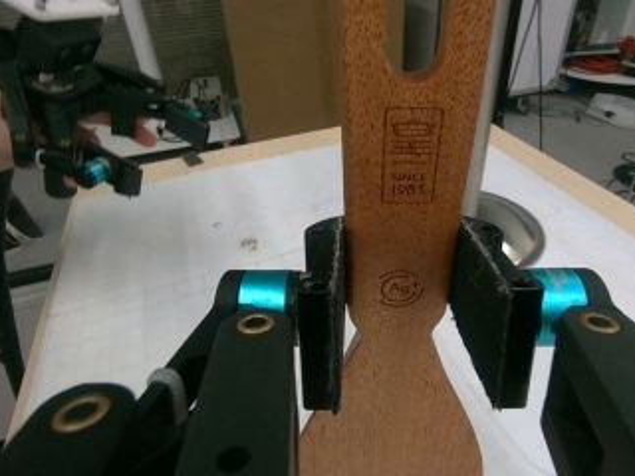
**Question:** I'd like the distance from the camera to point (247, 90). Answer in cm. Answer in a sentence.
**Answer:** Point (247, 90) appears at a camera distance of 181.8 centimeters.

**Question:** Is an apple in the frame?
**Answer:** No.

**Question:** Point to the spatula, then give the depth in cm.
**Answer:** (411, 149), 8.5 centimeters

